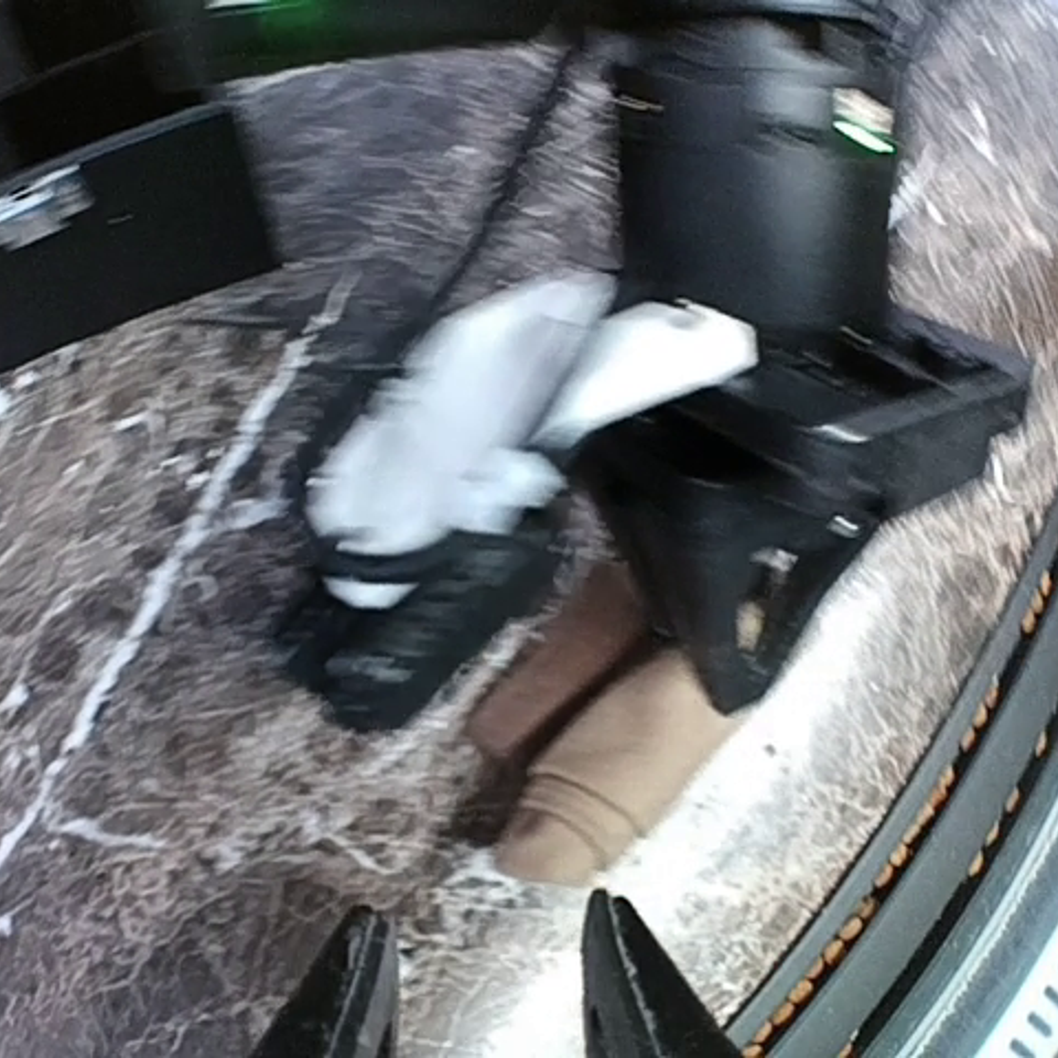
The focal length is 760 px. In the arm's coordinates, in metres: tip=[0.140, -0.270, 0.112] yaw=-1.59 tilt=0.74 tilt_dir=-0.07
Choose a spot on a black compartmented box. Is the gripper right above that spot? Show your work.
Black compartmented box: pixel (9, 188)
Going straight down, the gripper lands at: (468, 851)
Gap right in the picture ≈ -0.124 m
Gap up in the picture ≈ 0.162 m
Picture right, in the arm's axes = (cos(yaw), sin(yaw)) = (cos(-1.59), sin(-1.59)) = (-0.019, -1.000)
Picture up, in the arm's axes = (-sin(yaw), cos(yaw)) = (1.000, -0.019)
Move = gap right · picture right + gap up · picture up = -0.124 · (-0.019, -1.000) + 0.162 · (1.000, -0.019) = (0.164, 0.121) m
New position = tip + move = (0.140, -0.270) + (0.164, 0.121) = (0.304, -0.149) m
Distance to move = √(0.164² + 0.121²) = 0.204 m
Lined up (within 0.02 m)? 0.204 ≥ 0.02, so no
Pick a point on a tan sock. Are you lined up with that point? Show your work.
Tan sock: pixel (611, 776)
Going straight down, the gripper lands at: (468, 851)
Gap right in the picture ≈ 0.033 m
Gap up in the picture ≈ 0.020 m
Picture right, in the arm's axes = (cos(yaw), sin(yaw)) = (cos(-1.59), sin(-1.59)) = (-0.019, -1.000)
Picture up, in the arm's axes = (-sin(yaw), cos(yaw)) = (1.000, -0.019)
Move = gap right · picture right + gap up · picture up = 0.033 · (-0.019, -1.000) + 0.020 · (1.000, -0.019) = (0.019, -0.033) m
New position = tip + move = (0.140, -0.270) + (0.019, -0.033) = (0.159, -0.303) m
Distance to move = √(0.019² + (-0.033)²) = 0.038 m
Lined up (within 0.02 m)? 0.038 ≥ 0.02, so no
